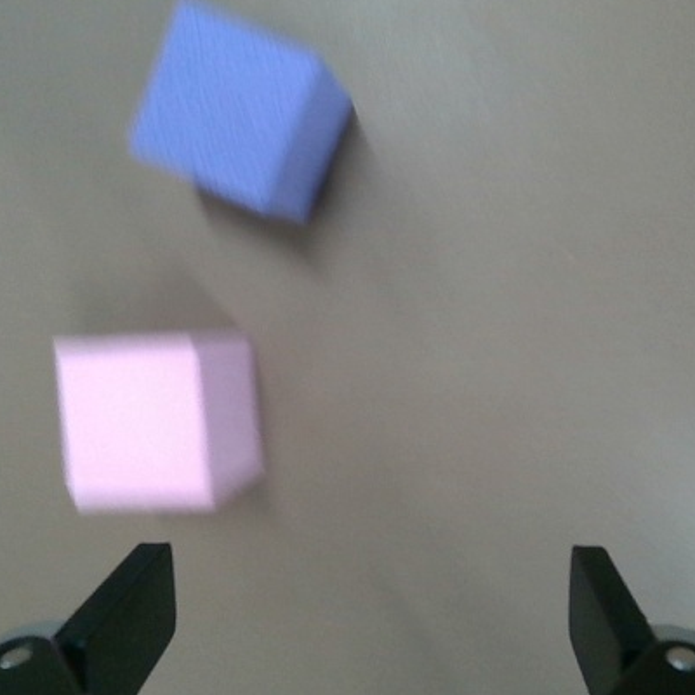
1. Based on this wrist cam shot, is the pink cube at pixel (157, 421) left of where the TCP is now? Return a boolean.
true
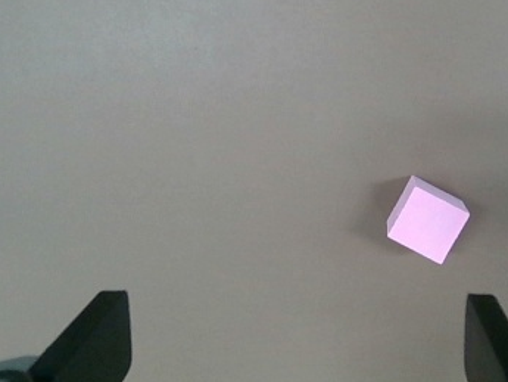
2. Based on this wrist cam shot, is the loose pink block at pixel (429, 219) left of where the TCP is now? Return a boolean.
false
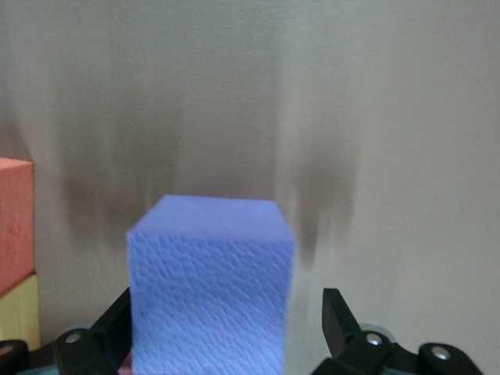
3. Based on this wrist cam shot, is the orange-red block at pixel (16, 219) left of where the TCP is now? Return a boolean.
true
